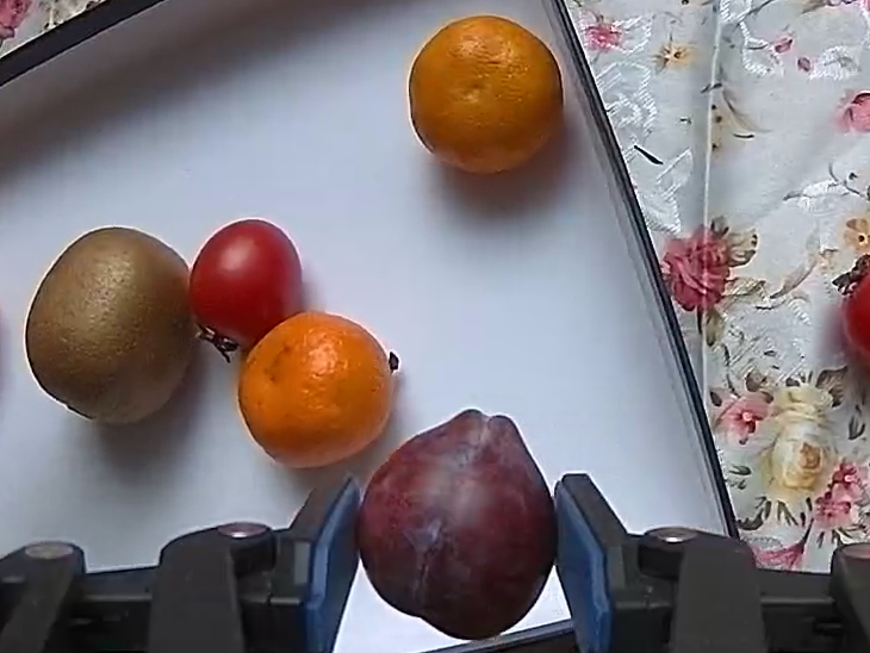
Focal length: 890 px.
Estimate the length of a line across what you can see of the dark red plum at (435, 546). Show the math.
Actual size ≈ 2.8 cm
Opposite edges: (370, 580), (548, 489)
Size in pixels = √((548 − 370)² + (580 − 489)²) = 200 px
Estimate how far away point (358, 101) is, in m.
0.266
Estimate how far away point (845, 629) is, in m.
0.079
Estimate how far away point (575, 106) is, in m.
0.250
